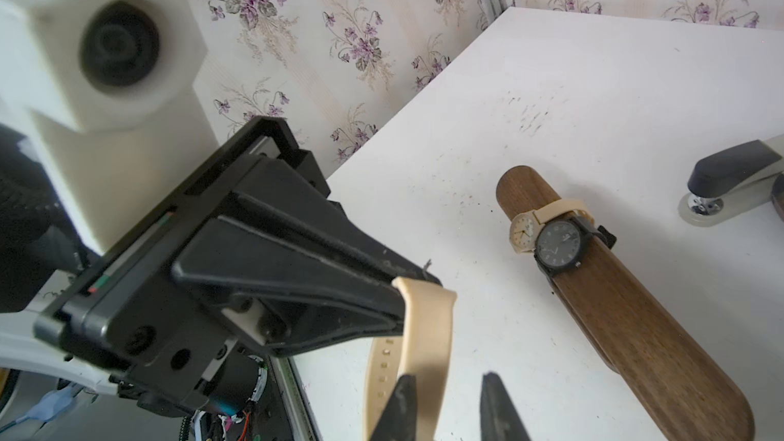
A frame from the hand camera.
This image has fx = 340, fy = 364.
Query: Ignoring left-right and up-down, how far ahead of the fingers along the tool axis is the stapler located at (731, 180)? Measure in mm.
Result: 212 mm
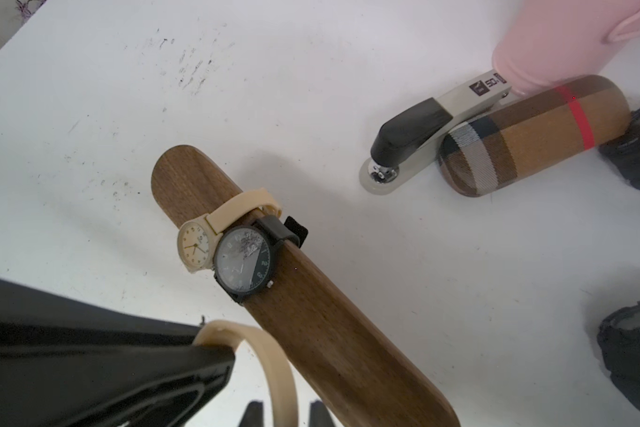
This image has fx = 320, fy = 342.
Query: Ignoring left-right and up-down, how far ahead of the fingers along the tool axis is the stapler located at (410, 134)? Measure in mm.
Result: 193 mm
